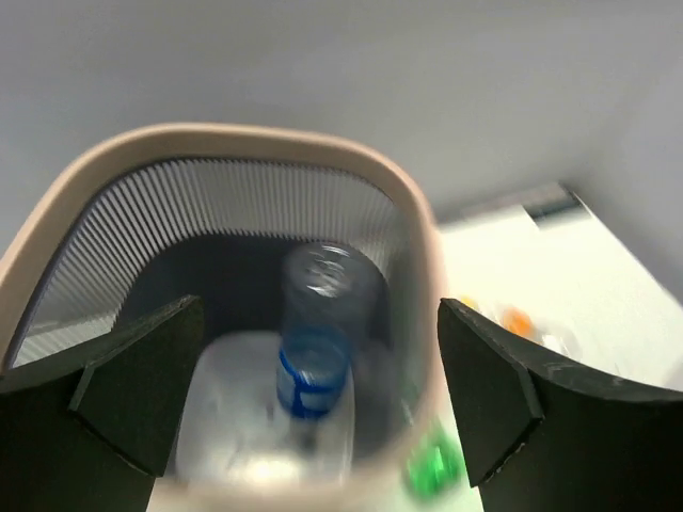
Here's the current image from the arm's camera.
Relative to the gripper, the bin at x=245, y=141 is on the left.
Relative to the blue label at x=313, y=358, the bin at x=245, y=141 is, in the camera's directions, 50 millimetres to the left, 187 millimetres up and 63 millimetres back.
